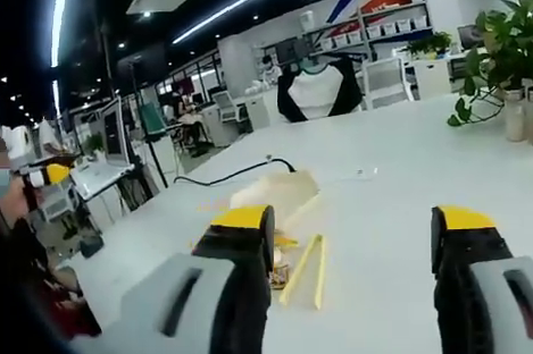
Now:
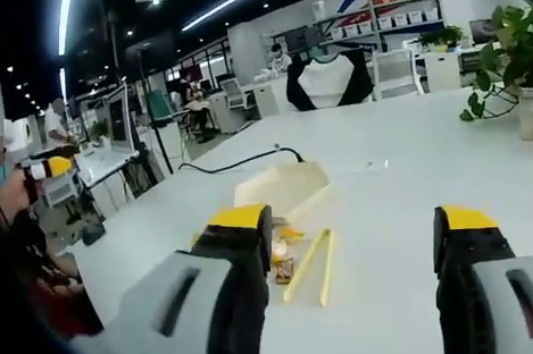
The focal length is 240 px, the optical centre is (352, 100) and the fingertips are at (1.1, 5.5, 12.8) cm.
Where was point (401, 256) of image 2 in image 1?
[392, 259]
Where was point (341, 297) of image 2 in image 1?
[333, 302]
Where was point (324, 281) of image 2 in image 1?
[317, 285]
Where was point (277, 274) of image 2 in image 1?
[273, 280]
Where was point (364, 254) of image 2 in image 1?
[355, 258]
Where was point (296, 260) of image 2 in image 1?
[290, 266]
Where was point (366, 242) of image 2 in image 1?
[357, 246]
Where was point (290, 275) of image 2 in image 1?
[285, 280]
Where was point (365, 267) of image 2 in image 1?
[356, 270]
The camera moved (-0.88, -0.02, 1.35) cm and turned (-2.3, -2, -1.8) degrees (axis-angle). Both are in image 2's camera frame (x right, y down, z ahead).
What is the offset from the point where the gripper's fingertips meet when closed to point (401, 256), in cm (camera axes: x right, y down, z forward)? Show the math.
In image 1: (392, 259)
Lens distortion: too large to triangulate
Estimated depth ≈ 25.5 cm
Right of the camera ≈ 6.3 cm
Down from the camera ≈ 20.1 cm
From the fingertips = (right, down, depth) − fingertips = (6.3, 20.1, 25.5) − (1.1, 5.5, 12.8) = (5.2, 14.6, 12.7) cm
Is that point where the fingertips would close? no
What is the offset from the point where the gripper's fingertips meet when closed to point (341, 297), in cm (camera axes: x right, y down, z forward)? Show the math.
In image 1: (333, 302)
Lens distortion: too large to triangulate
Estimated depth ≈ 20.7 cm
Right of the camera ≈ -1.3 cm
Down from the camera ≈ 22.9 cm
From the fingertips = (right, down, depth) − fingertips = (-1.3, 22.9, 20.7) − (1.1, 5.5, 12.8) = (-2.4, 17.4, 7.9) cm
Is that point where the fingertips would close? no
